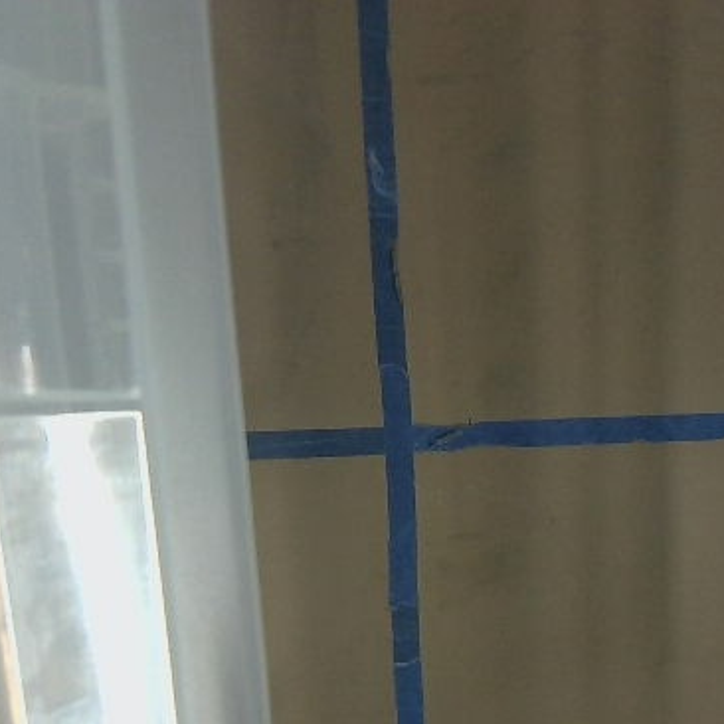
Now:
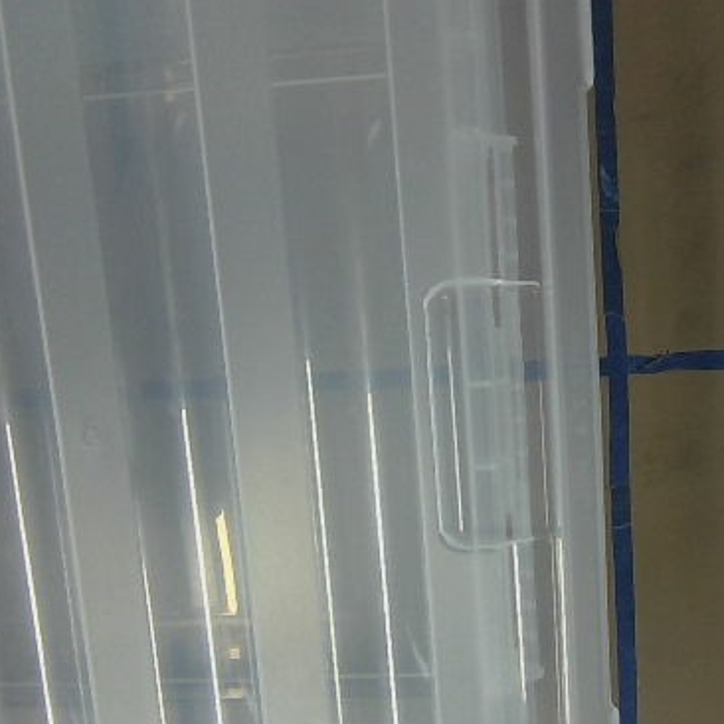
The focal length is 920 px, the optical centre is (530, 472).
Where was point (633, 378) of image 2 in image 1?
[421, 458]
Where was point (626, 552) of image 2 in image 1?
[413, 698]
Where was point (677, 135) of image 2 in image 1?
[482, 110]
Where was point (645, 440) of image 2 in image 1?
[440, 543]
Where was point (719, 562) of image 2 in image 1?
[541, 707]
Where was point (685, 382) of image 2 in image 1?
[495, 464]
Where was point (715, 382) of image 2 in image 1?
[536, 464]
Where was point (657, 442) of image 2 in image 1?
[456, 546]
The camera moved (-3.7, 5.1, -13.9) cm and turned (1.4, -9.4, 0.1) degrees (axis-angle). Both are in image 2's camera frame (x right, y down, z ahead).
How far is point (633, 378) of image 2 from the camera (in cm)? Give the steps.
Same point in image 1: (421, 458)
Lens distortion: small
Without the rotation = (421, 458) rotated by (-1.4, 9.4, -0.1) degrees = (572, 481)
Parallax in y = 481 - 378 = 103 px
Pixels from centre = 481 - 472 = 9 px
Depth = (focal length * move down - pixels from centre * move ahead) / parallax = (920 * 5.1 - 9 * (-13.9)) / 103 = (4692 - (-125.1)) / 103 = 4817.1 / 103 = 46.8 cm
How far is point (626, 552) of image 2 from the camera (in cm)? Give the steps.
Same point in image 1: (413, 698)
Lens distortion: small
Without the rotation = (413, 698) rotated by (-1.4, 9.4, -0.1) degrees = (565, 720)
Parallax in y = 720 - 552 = 168 px
Pixels from centre = 720 - 472 = 248 px
Depth = (focal length * move down - pixels from centre * move ahead) / parallax = (920 * 5.1 - 248 * (-13.9)) / 168 = (4692 - (-3447.2)) / 168 = 8139.2 / 168 = 48.4 cm
